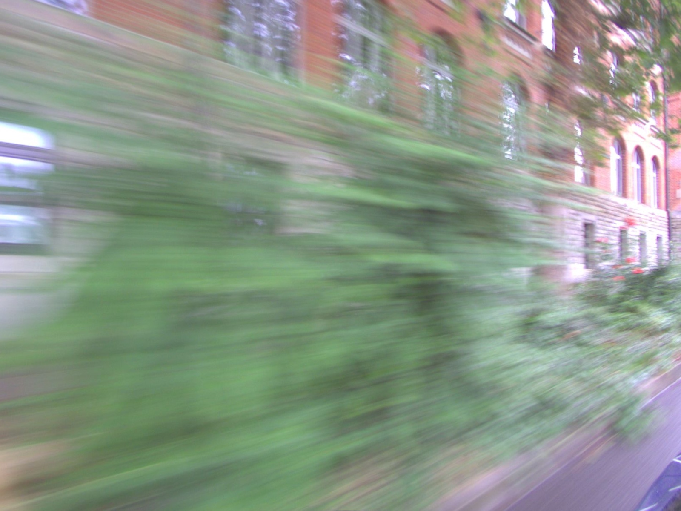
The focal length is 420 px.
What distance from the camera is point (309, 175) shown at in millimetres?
2306

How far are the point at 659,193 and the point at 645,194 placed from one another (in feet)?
8.95

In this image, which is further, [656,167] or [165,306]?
[656,167]

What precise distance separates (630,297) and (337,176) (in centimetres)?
785

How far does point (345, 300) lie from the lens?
9.08ft

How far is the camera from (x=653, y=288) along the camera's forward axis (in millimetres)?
7239

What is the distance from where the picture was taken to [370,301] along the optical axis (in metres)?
3.27

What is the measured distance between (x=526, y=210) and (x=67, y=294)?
276 centimetres

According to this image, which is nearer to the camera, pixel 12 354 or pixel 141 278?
pixel 12 354

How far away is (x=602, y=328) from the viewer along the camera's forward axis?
6943 mm

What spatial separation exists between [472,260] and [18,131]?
7.71ft

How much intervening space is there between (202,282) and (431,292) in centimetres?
150

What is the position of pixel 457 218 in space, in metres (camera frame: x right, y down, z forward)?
(0.85, -0.26, 3.05)

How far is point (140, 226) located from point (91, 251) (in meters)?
5.41

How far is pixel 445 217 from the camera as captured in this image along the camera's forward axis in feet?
9.66

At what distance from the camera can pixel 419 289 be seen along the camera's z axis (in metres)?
2.66

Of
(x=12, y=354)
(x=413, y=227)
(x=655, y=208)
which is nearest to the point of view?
(x=12, y=354)

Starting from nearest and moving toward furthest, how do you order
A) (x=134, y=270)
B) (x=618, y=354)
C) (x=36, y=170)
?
1. (x=36, y=170)
2. (x=134, y=270)
3. (x=618, y=354)

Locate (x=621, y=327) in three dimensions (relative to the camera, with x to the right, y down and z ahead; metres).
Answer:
(4.16, 1.02, 6.19)

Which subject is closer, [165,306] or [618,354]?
[165,306]

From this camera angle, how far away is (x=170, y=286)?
1715 mm

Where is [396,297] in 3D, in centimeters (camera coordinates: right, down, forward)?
(39, 28, 289)

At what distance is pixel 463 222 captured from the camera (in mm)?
3041
